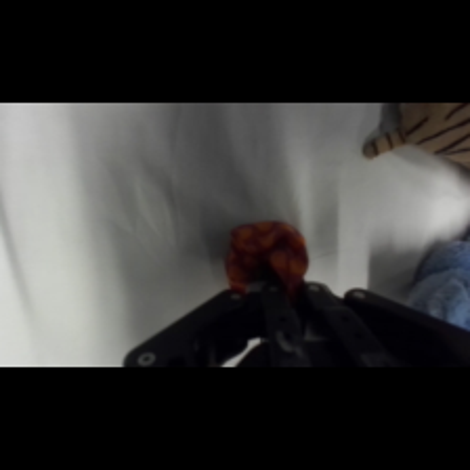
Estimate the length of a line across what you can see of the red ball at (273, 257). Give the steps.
Actual span: about 4.4 cm
Edges: (228, 255), (307, 259)
Apparent span = sqrt((307 - 228)^2 + (259 - 255)^2) = 79 px
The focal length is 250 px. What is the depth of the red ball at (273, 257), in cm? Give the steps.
Depth = focal length * actual span / apparent span = 250 * 4.4 / 79 = 13.9 cm
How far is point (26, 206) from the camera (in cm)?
14.4
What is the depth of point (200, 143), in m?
0.152
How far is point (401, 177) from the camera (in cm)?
17.9
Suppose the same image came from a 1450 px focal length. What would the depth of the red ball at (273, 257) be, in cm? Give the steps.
Depth = focal length * actual span / apparent span = 1450 * 4.4 / 79 = 80.8 cm
